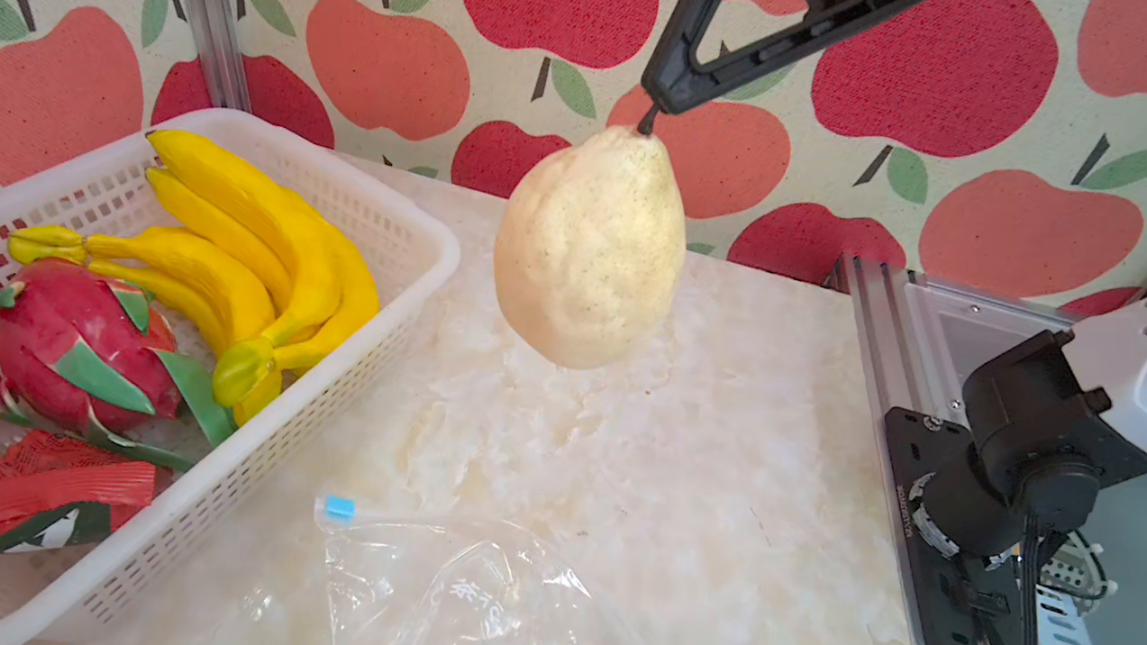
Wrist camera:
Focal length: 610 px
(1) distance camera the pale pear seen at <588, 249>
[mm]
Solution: 191 mm.
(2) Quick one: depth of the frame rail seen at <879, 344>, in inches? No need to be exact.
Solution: 23 in.
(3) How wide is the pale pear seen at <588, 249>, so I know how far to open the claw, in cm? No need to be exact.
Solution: 7 cm.
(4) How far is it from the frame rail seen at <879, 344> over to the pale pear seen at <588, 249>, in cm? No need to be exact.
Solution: 51 cm.
